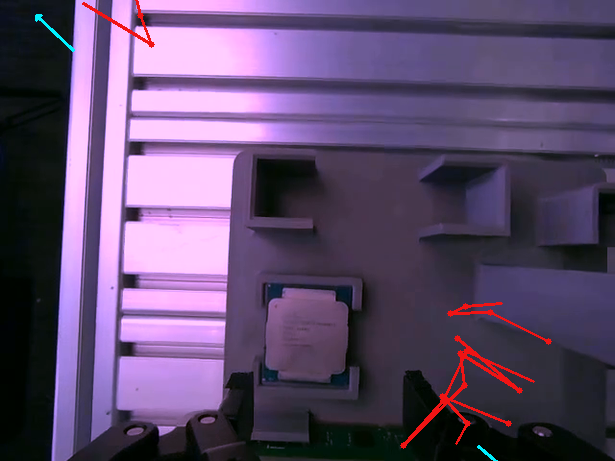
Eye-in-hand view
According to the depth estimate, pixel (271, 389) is 20.5 centimeters from the camera.
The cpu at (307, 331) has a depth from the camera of 20.3 centimeters.
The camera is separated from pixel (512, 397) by 21.6 centimeters.
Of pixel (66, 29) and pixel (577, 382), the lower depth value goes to pixel (577, 382).
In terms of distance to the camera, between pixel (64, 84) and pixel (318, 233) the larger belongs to pixel (64, 84).
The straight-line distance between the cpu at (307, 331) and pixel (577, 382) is 15.9 centimeters.
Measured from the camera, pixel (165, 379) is 22.4 centimeters away.
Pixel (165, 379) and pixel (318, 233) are 12.5 centimeters apart.
